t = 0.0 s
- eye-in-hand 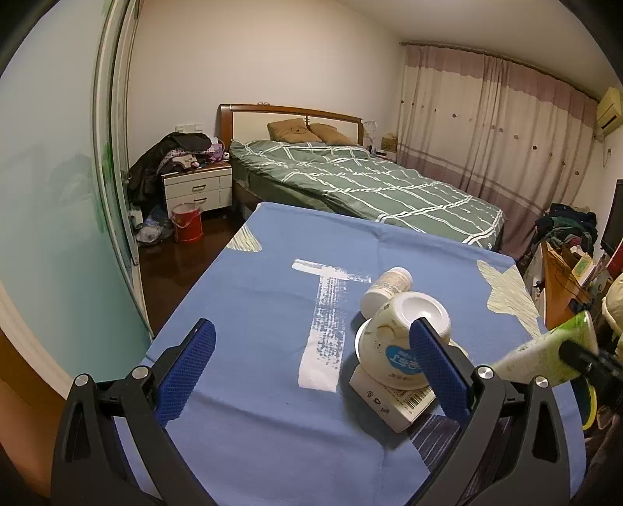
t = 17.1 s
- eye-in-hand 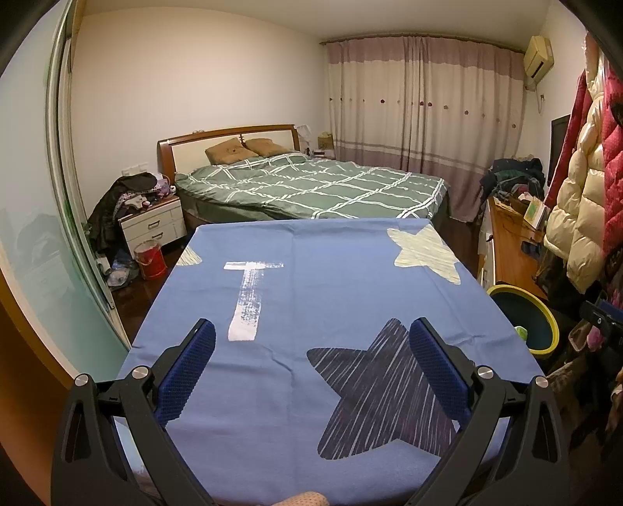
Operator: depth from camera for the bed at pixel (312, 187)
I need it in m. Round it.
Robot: Depth: 1.7m.
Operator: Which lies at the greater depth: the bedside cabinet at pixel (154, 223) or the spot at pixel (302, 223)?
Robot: It would be the bedside cabinet at pixel (154, 223).
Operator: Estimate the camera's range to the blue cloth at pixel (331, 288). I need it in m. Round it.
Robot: The blue cloth at pixel (331, 288) sits about 0.4m away.
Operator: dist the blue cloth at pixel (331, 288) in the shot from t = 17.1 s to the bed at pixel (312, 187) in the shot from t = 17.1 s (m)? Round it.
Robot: I'd say 1.4m.
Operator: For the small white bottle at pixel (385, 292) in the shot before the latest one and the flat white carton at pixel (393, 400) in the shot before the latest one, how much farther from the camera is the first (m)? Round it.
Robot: The small white bottle at pixel (385, 292) in the shot before the latest one is farther by 0.1m.
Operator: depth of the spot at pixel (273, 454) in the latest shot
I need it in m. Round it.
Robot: 0.2m, roughly.
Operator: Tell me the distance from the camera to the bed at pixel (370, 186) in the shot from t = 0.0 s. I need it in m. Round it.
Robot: Looks like 1.5m.
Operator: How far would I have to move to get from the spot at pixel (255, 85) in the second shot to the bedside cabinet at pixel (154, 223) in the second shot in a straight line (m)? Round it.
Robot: They're about 2.1m apart.
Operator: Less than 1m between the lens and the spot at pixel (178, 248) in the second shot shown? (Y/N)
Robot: N
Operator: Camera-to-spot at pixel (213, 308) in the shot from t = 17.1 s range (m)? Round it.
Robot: It's about 0.4m away.
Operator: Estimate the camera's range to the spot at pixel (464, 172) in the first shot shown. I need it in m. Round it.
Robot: Roughly 2.5m from the viewpoint.
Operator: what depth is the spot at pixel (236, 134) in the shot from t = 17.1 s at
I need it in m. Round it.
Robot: Close to 2.4m.
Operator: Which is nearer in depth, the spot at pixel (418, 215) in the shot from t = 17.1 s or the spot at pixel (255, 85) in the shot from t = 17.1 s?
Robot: It's the spot at pixel (418, 215) in the shot from t = 17.1 s.
